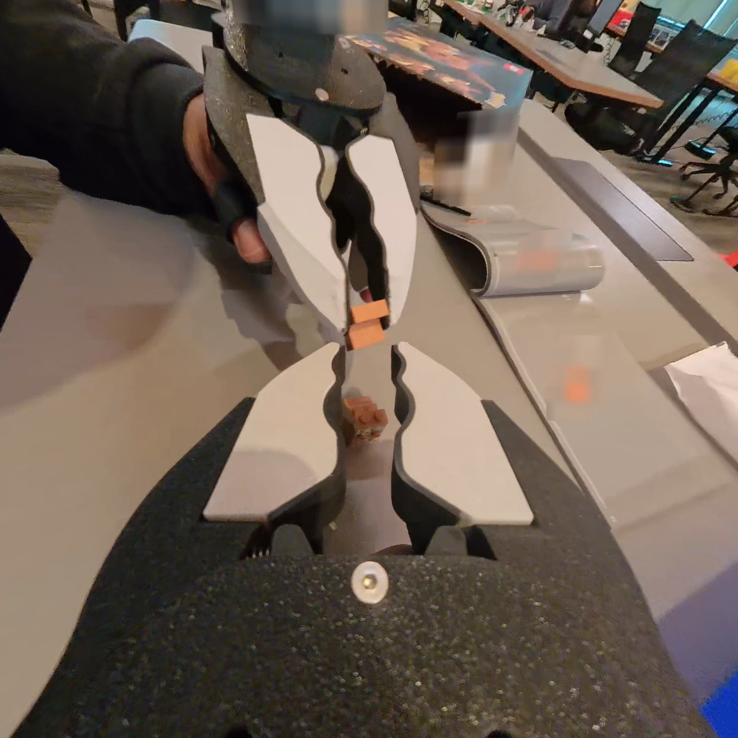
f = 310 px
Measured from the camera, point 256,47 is 13 cm away.
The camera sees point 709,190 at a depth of 344 cm.
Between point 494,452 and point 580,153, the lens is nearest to point 494,452.
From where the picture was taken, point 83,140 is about 21 cm away.
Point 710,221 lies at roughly 298 cm from the camera.
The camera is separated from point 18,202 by 127 cm.
